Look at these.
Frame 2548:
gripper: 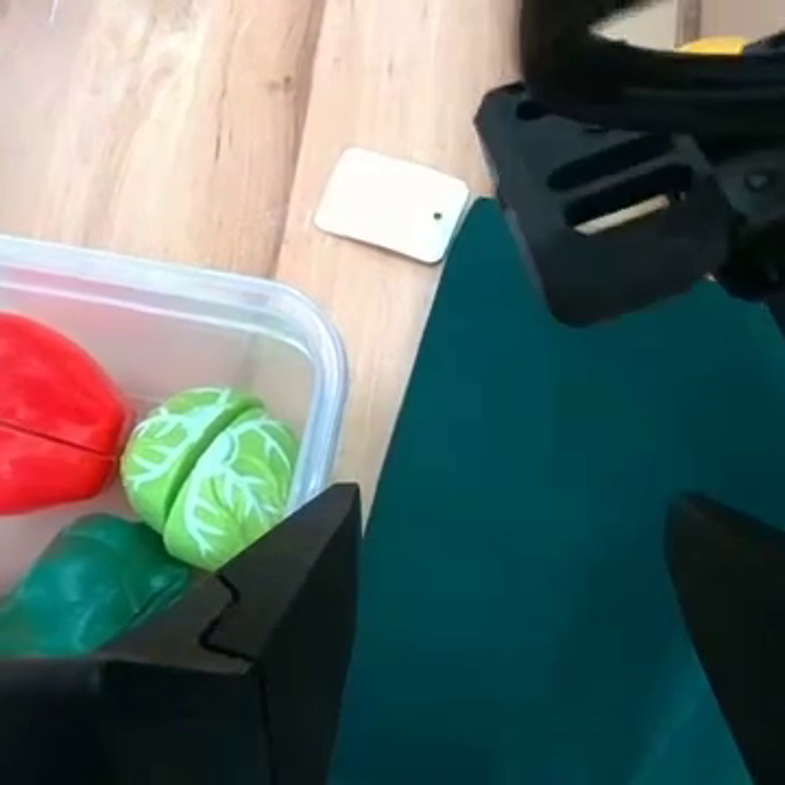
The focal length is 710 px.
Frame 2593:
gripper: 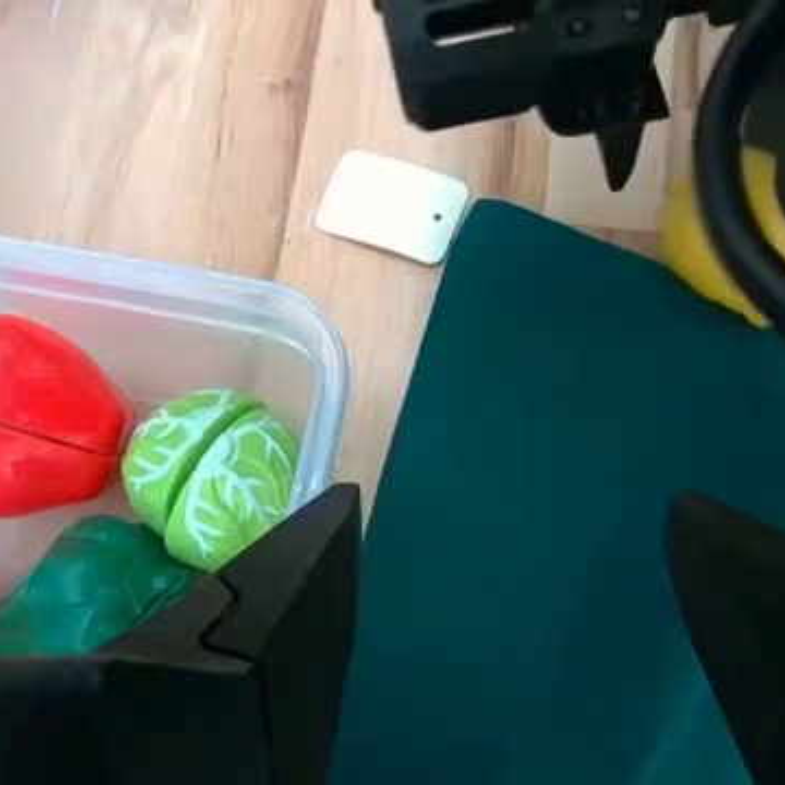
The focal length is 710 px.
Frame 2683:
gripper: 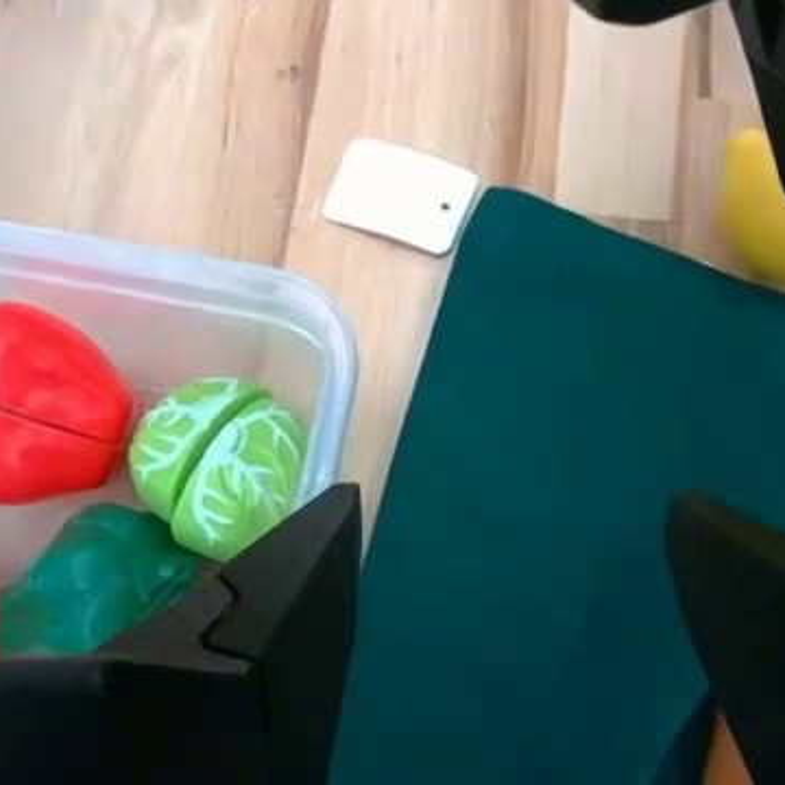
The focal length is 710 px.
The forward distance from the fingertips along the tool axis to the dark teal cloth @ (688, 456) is 109 mm.
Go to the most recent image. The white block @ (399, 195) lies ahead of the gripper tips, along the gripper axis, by 171 mm.
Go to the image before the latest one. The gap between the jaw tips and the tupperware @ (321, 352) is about 82 mm.
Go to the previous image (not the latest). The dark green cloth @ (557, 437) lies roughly 127 mm from the fingertips.
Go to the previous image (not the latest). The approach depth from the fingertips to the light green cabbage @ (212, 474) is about 77 mm.
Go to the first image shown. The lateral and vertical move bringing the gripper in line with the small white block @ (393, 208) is 28 mm to the left and 30 mm up.
